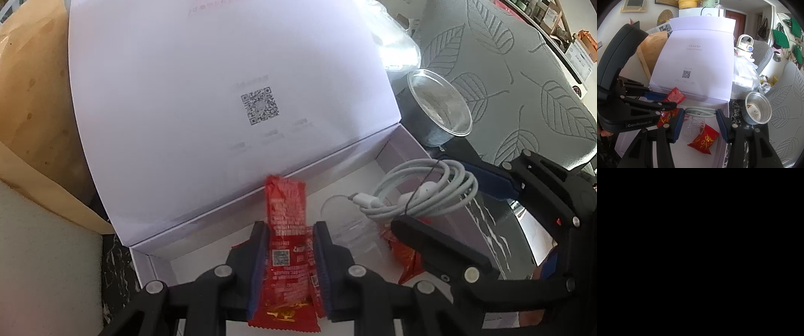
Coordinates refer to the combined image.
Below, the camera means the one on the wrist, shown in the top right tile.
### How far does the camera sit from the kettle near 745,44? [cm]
roughly 28.1 centimetres

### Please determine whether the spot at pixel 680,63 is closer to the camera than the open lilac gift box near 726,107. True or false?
false

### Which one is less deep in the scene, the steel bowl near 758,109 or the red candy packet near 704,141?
the red candy packet

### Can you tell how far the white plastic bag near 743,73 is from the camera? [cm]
roughly 18.0 centimetres

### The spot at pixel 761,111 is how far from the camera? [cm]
roughly 18.7 centimetres

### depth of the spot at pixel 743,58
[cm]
roughly 21.2 centimetres

